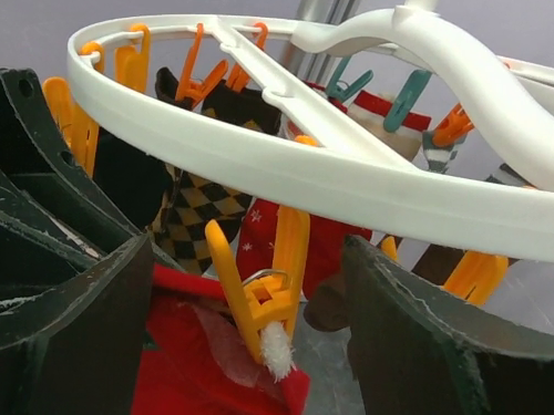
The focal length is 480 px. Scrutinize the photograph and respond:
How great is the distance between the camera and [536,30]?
0.48m

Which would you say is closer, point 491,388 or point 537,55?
point 491,388

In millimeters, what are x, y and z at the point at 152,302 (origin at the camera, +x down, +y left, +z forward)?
(31, 41, 157)

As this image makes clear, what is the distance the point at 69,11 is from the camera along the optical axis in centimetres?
66.2

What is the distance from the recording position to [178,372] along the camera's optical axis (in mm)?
166

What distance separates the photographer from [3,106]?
0.17m

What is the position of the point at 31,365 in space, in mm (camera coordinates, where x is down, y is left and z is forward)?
(23, 35, 67)

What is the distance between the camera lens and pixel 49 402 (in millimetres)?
73

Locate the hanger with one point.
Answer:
(406, 189)

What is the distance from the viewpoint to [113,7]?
0.68 metres

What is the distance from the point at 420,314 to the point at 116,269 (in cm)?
6.7

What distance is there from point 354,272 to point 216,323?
0.05 metres

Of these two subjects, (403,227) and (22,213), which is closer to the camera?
(403,227)

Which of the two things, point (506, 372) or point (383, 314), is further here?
point (383, 314)

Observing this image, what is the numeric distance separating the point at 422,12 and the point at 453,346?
0.667 feet

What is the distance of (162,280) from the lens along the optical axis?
15.4 centimetres

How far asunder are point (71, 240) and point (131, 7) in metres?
0.63

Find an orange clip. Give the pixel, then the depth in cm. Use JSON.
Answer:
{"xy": [262, 294], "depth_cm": 15.2}

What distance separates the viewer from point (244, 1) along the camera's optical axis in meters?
0.73
